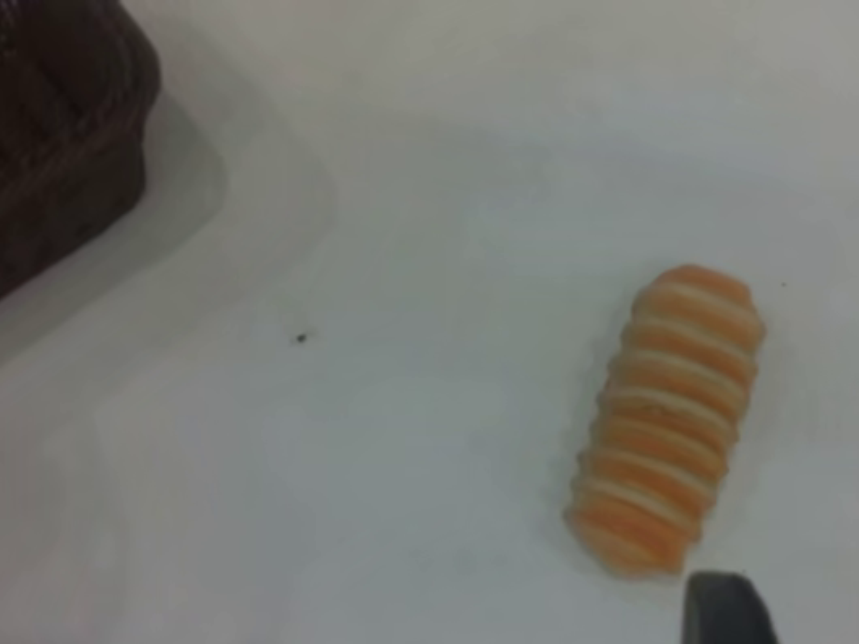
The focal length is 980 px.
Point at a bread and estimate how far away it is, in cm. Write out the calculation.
Pixel: (670, 419)
Edges: (616, 571), (716, 271)
Apparent size = sqrt((716 - 616)^2 + (571 - 271)^2) = 316 px
Real size ≈ 14.7 cm
Distance from the camera = focal length * real size / apparent size = 980 * 14.7 / 316 = 45.6 cm
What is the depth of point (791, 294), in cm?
48.5
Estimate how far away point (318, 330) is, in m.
0.500
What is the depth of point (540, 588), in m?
0.438
